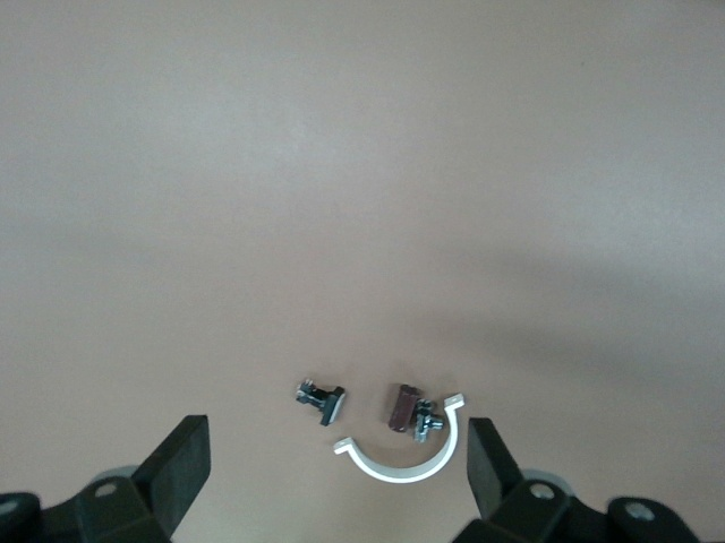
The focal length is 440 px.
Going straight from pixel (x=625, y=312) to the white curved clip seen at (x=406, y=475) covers 381 mm.
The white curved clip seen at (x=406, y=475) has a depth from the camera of 635 mm.
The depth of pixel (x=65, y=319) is 656 mm.
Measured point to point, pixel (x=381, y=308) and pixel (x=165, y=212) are 331 mm apart.
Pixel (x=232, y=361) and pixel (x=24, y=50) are 509 mm apart.
